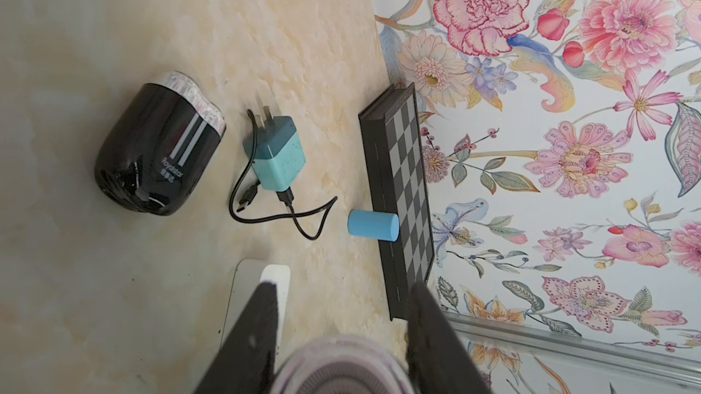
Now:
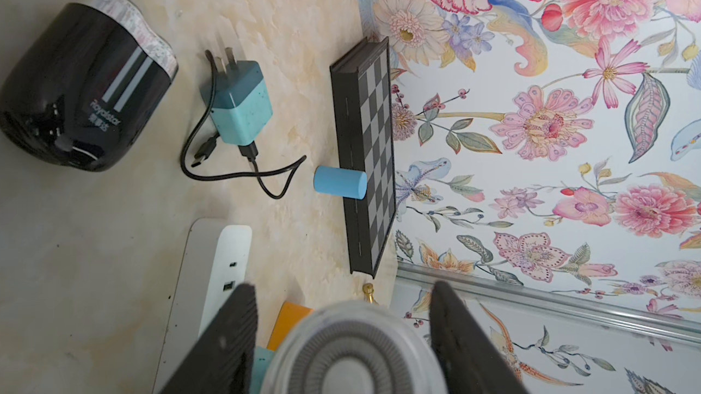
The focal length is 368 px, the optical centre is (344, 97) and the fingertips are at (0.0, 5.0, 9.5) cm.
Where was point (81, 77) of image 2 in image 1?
[154, 141]
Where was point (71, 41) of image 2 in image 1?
[147, 113]
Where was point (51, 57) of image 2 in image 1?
[134, 126]
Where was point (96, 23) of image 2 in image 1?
[165, 98]
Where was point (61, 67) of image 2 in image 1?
[140, 134]
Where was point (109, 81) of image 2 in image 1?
[175, 143]
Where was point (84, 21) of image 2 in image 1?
[156, 97]
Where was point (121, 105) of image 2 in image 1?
[183, 161]
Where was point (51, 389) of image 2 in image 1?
out of view
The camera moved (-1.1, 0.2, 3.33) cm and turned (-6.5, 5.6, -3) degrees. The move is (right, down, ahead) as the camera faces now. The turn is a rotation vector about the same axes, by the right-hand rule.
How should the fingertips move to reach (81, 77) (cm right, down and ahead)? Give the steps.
In image 1: (154, 141)
Lens distortion: small
With the camera's turn undone = (154, 141) rotated by (6.5, -5.6, 3) degrees = (106, 89)
Disparity in x = 106 - 81 = 25 px
Pixels from centre = 106 - 344 = -238 px
Depth = (focal length * move right - pixels from centre * move ahead) / disparity = (368 * (-1.1) - (-238) * 3.33) / 25 = (-404.8 - (-792.54)) / 25 = 387.74 / 25 = 15.5 cm
Right of the camera = (x - centre x) * depth / focal length = (81 - 344) * 15.5 / 368 = -11.1 cm
Down from the camera = (y - centre y) * depth / focal length = (77 - 97) * 15.5 / 368 = -0.8 cm
From the fingertips = (right, down, depth) - fingertips = (-11.1, -0.8, 15.5) - (0.0, 5.0, 9.5) = (-11.1, -5.8, 6.0) cm
Between the fingers? no
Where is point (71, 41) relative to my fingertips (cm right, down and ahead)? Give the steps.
In image 1: (147, 113)
Lens distortion: small
With the camera's turn undone = (147, 113) rotated by (6.5, -5.6, 3) degrees = (98, 59)
Disparity in x = 98 - 71 = 27 px
Pixels from centre = 98 - 344 = -246 px
Depth = (focal length * move right - pixels from centre * move ahead) / disparity = (368 * (-1.1) - (-246) * 3.33) / 27 = (-404.8 - (-819.18)) / 27 = 414.38 / 27 = 15.3 cm
Right of the camera = (x - centre x) * depth / focal length = (71 - 344) * 15.3 / 368 = -11.4 cm
Down from the camera = (y - centre y) * depth / focal length = (41 - 97) * 15.3 / 368 = -2.3 cm
From the fingertips = (right, down, depth) - fingertips = (-11.4, -2.3, 15.3) - (0.0, 5.0, 9.5) = (-11.4, -7.3, 5.8) cm
Between the fingers? no
